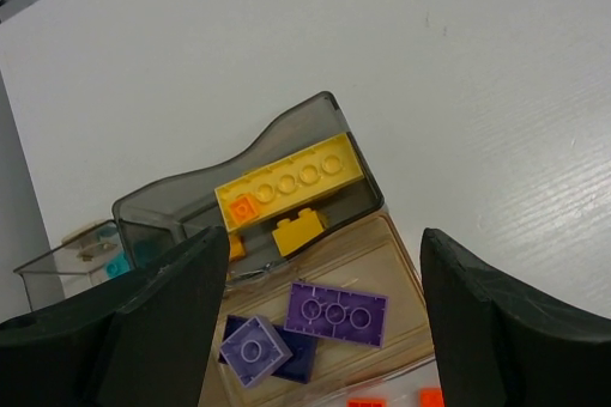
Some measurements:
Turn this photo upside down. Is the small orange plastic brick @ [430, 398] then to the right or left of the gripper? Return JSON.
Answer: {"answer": "left"}
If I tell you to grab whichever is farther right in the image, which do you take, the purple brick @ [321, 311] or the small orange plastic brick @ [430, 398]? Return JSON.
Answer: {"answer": "the small orange plastic brick"}
